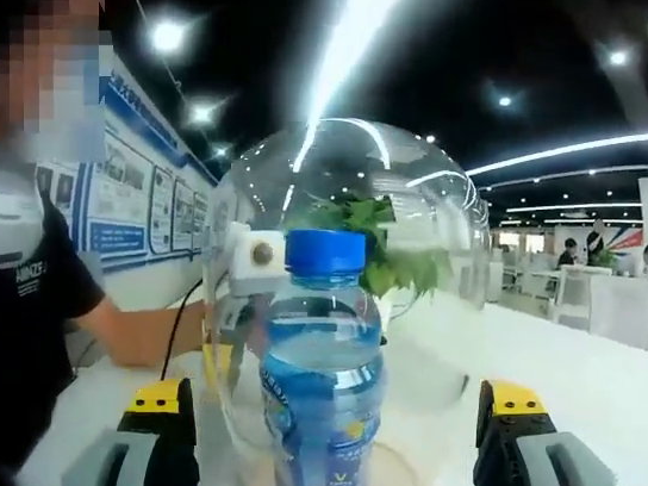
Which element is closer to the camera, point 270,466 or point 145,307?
point 270,466

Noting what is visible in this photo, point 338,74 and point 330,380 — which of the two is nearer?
point 330,380

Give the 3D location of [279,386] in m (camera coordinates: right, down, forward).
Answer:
(-0.021, 0.065, 0.100)

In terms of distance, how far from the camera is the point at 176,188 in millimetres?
3295

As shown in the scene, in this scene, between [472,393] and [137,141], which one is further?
[137,141]

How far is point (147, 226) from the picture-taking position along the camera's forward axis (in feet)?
7.973

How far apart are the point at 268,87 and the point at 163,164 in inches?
65.70

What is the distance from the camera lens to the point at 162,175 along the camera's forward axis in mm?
2759

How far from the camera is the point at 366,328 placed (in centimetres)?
11.1

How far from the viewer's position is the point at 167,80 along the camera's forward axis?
2144mm

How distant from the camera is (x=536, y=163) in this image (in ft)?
9.858

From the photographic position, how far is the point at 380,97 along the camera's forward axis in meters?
2.643

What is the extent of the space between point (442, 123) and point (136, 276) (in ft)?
13.661

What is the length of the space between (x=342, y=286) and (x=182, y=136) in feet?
13.836

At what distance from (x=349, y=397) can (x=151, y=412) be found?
0.085m

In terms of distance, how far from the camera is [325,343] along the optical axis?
105 millimetres

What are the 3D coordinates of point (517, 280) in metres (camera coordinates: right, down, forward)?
(3.915, 0.687, 3.982)
